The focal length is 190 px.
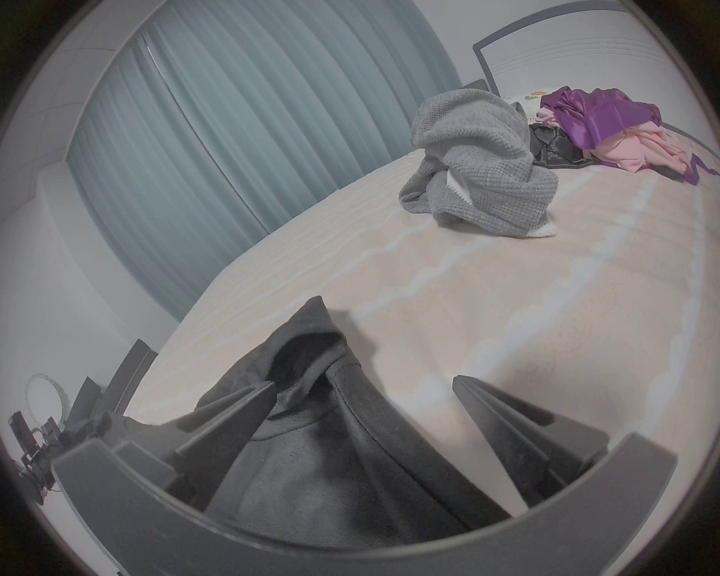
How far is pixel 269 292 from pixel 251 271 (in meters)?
0.266

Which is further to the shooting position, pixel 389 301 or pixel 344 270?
pixel 344 270

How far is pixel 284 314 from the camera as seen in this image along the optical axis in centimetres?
21.2

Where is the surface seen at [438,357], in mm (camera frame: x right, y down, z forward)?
(41, 36, 94)

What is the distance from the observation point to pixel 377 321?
5.30 inches

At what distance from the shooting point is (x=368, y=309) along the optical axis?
0.148 metres

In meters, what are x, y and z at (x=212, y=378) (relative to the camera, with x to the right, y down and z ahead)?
(-0.180, 0.110, 0.189)

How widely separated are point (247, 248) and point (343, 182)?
34.15 inches

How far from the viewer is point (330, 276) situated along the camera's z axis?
0.221m

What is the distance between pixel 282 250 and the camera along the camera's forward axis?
0.477 meters

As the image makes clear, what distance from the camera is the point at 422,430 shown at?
7.2 centimetres

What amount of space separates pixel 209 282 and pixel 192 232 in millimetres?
477

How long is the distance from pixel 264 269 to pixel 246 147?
112.2 centimetres

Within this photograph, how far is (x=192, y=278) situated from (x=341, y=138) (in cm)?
169.8

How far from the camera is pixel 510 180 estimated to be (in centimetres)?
10.1

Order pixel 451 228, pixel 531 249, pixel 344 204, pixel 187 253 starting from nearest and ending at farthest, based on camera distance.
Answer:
pixel 531 249
pixel 451 228
pixel 344 204
pixel 187 253

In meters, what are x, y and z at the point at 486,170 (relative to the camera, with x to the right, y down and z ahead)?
(0.093, -0.086, 0.112)

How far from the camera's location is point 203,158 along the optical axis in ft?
3.057

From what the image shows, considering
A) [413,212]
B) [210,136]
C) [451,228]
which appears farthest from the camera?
[210,136]

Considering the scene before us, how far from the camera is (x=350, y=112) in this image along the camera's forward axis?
921 mm

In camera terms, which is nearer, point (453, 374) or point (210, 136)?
point (453, 374)

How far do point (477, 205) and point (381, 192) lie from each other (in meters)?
0.323

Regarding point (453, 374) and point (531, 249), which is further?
point (531, 249)
